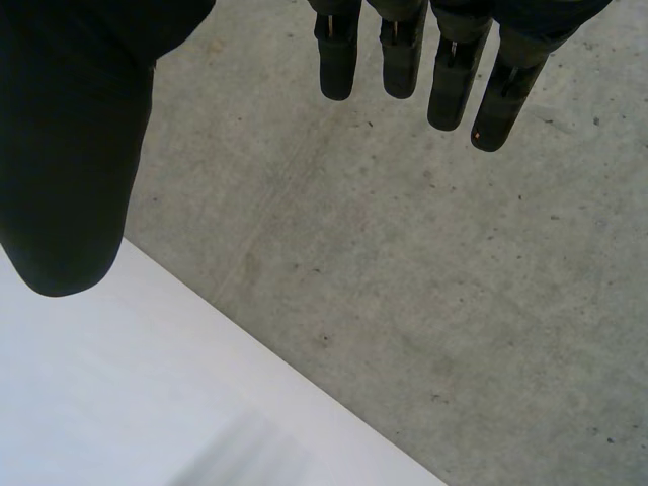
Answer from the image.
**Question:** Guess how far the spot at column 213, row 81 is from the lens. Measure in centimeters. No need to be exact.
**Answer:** approx. 74 cm

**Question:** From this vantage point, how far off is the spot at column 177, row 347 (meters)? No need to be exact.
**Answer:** approx. 0.55 m

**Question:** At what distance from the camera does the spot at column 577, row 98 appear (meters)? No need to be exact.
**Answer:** approx. 0.59 m

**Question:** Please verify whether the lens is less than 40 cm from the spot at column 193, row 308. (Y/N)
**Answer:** N

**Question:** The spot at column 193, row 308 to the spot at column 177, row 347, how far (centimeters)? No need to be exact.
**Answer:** approx. 14 cm

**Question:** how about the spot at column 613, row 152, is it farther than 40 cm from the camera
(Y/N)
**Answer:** Y

